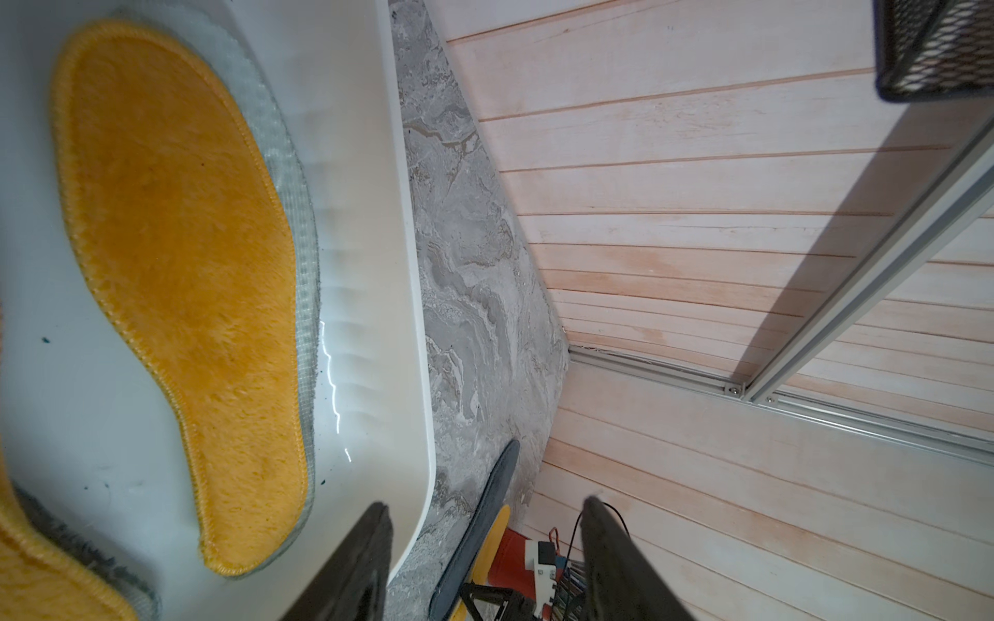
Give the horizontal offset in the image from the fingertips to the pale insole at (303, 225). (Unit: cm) 9.9 left
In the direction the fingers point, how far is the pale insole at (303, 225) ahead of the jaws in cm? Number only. 12.5
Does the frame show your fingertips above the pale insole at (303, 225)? no
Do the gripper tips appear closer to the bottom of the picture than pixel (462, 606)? no
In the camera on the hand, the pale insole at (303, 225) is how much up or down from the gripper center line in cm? 4.5 up
